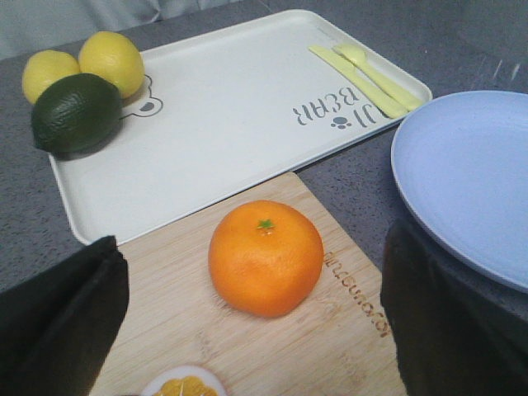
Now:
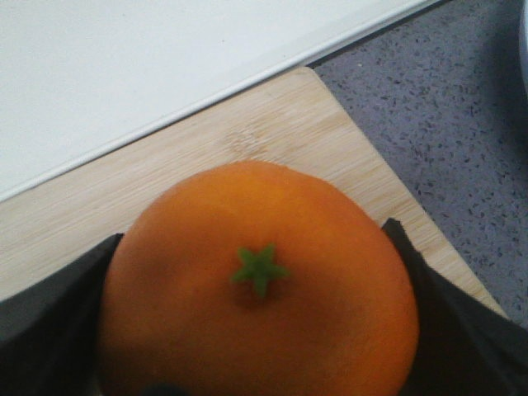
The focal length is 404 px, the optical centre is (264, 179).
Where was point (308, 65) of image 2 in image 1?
[293, 171]
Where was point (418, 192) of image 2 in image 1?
[348, 229]
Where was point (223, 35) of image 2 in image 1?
[250, 158]
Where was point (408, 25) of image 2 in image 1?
[345, 153]
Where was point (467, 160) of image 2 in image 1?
[373, 215]
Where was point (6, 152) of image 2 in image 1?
[147, 213]
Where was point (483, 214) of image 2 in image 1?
[379, 238]
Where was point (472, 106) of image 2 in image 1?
[376, 190]
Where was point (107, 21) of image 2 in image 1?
[192, 153]
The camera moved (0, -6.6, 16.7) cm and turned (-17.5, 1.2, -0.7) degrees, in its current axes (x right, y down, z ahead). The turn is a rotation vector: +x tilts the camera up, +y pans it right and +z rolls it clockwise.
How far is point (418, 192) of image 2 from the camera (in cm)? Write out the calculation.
In image 1: (348, 229)
Lens distortion: small
Corrected for the turn = (348, 229) rotated by (17.5, -1.2, 0.7) degrees = (340, 106)
Parallax in y = 106 - 192 = -86 px
Pixels from centre = 106 - 179 = -73 px
Depth = (focal length * move down - pixels from centre * move ahead) / parallax = (404 * (-6.6) - (-73) * 16.7) / (-86) = (-2666.4 - (-1219.1)) / (-86) = -1447.3 / (-86) = 16.8 cm
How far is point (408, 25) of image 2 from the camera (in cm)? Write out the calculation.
In image 1: (345, 153)
Lens distortion: small
Corrected for the turn = (345, 153) rotated by (17.5, -1.2, 0.7) degrees = (343, 24)
Parallax in x = 343 - 408 = -65 px
Pixels from centre = 343 - 264 = 79 px
Depth = (focal length * move right - pixels from centre * move ahead) / parallax = (404 * 0 - 79 * 16.7) / (-65) = (0 - 1319.3) / (-65) = -1319.3 / (-65) = 20.3 cm
